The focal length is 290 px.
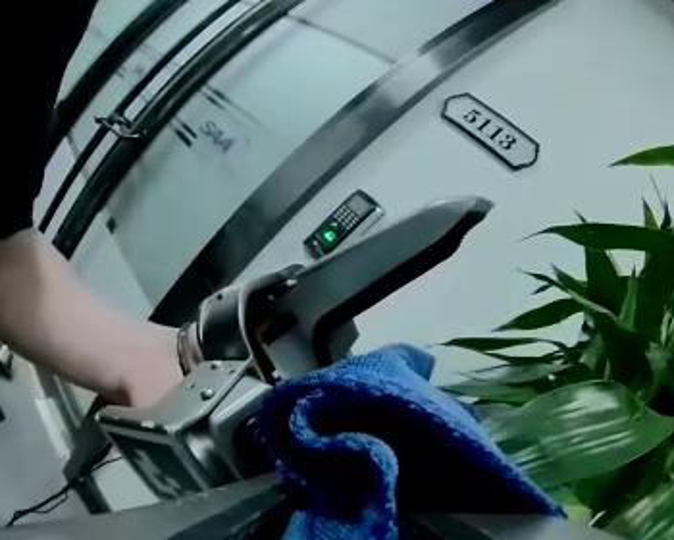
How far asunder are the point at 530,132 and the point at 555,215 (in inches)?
8.97

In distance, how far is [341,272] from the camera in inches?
4.51

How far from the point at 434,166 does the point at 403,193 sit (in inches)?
4.03

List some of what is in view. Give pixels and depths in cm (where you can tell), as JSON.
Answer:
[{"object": "number plate", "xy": [493, 132], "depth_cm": 66.2}, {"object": "cloth", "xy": [339, 506]}]

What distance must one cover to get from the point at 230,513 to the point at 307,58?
1.198m

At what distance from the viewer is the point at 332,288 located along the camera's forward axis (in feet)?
0.384

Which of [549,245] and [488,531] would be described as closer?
[488,531]

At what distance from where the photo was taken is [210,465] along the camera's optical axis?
0.282ft

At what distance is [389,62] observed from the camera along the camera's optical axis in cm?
84.9

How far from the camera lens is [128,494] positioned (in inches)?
24.43

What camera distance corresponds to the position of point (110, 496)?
63.7cm

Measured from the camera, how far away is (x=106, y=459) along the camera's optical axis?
0.671 m

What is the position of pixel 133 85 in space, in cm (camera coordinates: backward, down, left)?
(-111.5, -88.1, 91.4)

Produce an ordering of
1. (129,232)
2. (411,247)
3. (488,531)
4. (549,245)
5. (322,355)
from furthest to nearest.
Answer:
(129,232)
(549,245)
(322,355)
(411,247)
(488,531)

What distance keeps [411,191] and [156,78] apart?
1.258 metres

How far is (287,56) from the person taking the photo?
38.17 inches

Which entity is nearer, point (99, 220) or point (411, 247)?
point (411, 247)

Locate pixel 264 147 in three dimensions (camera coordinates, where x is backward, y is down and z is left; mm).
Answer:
(-877, -380, 219)
